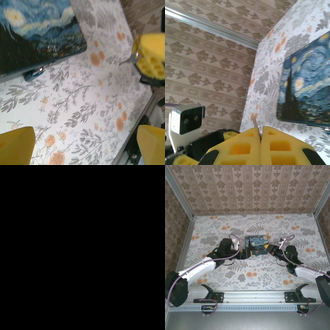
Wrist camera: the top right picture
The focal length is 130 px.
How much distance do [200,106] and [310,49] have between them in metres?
0.206

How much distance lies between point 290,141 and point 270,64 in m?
0.501

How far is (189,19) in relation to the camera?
0.787 meters

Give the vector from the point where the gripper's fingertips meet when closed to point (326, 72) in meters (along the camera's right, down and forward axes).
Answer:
(0.091, -0.048, 0.069)

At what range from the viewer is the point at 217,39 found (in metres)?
0.840

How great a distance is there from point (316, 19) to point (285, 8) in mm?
283

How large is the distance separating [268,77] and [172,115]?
376 mm

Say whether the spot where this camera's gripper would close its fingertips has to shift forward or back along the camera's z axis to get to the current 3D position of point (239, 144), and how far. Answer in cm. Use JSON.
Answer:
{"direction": "back", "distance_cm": 2.0}

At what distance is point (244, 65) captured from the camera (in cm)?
86.4

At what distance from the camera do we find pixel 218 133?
0.263 m

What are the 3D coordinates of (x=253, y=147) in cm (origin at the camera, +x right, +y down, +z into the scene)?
(0.3, 3.2, 6.6)

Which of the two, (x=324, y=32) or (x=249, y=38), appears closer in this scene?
(x=324, y=32)

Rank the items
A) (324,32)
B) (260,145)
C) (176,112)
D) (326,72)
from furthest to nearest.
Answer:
(324,32) → (176,112) → (326,72) → (260,145)

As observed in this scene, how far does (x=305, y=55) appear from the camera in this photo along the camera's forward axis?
0.696 feet

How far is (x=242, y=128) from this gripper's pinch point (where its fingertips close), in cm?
59.6

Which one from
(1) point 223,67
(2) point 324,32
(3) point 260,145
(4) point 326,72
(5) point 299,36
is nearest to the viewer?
(3) point 260,145

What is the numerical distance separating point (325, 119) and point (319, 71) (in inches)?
2.52

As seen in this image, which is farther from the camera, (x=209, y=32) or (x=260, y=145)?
(x=209, y=32)

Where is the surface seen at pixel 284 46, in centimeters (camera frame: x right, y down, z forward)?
(13.2, -12.8, 47.0)

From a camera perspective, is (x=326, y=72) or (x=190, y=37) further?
(x=190, y=37)

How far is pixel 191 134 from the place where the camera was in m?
0.235

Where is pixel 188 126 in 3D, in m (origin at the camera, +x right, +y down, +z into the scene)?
(-0.094, 0.071, 0.222)

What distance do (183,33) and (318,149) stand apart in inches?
33.21

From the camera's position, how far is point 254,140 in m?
0.072

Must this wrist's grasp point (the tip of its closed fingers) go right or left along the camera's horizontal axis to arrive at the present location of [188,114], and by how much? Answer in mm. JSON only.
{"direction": "left", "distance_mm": 102}

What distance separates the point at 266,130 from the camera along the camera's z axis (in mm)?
84

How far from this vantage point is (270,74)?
1.676 feet
